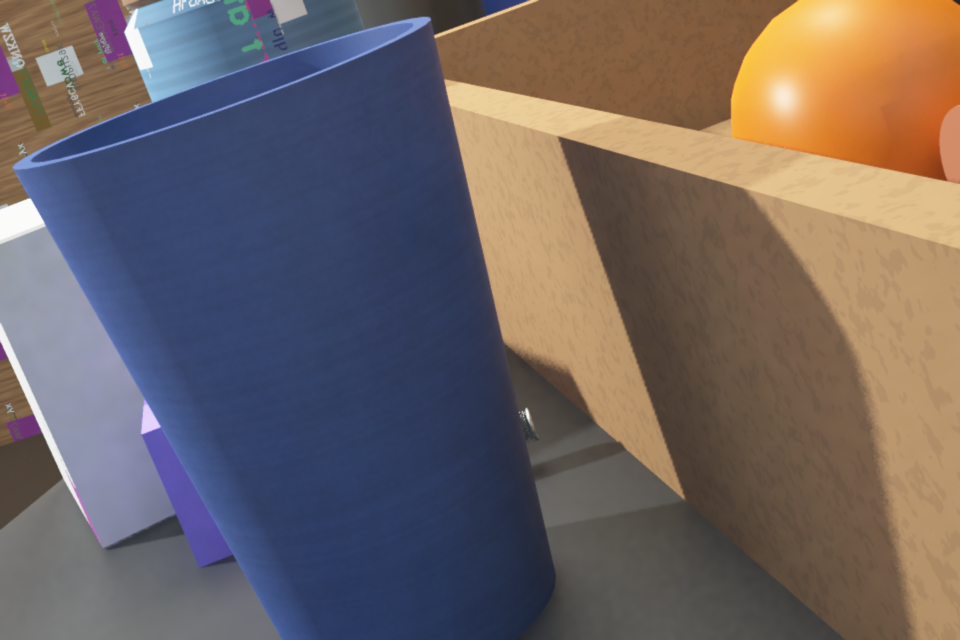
How far does the camera sit from the spot at x=617, y=267? Use meters. No need to be exact. -> 0.25 m.
Tell me which of the cup near x=317, y=334 and the box near x=76, y=383 sits nearer to the lens. -> The cup.
Give the depth of the spot at x=270, y=93 relative to the camera. Use meters. No need to be exact. -> 0.20 m.
Please tell me the depth of the spot at x=846, y=273 as seen from the camera. Use meters. No need to be exact. -> 0.16 m.
